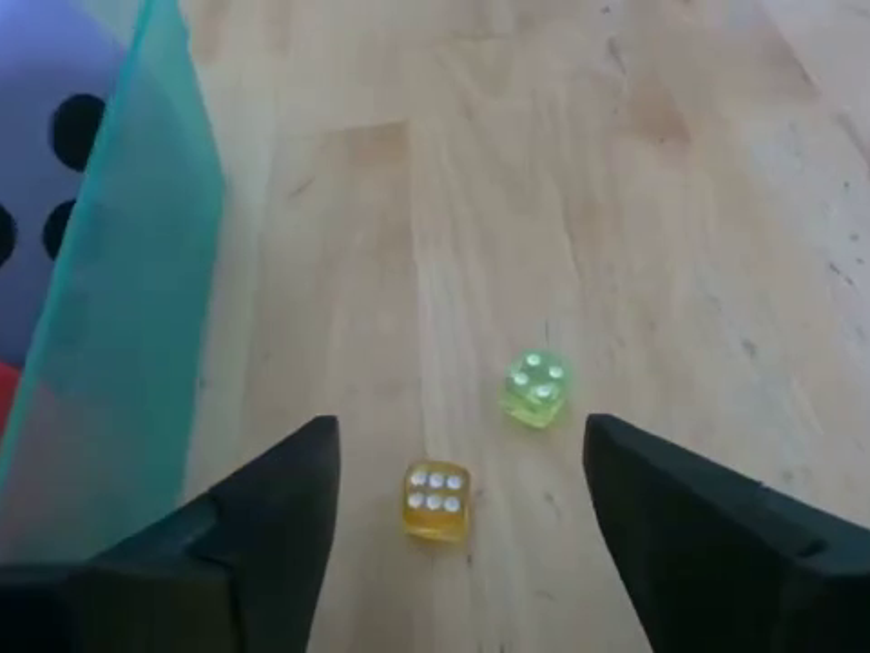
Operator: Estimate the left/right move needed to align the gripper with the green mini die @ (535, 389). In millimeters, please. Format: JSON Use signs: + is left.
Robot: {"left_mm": -19}
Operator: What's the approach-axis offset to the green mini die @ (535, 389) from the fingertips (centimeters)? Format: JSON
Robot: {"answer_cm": 2.6}
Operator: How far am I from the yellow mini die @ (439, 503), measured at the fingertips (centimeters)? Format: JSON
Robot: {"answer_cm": 2.0}
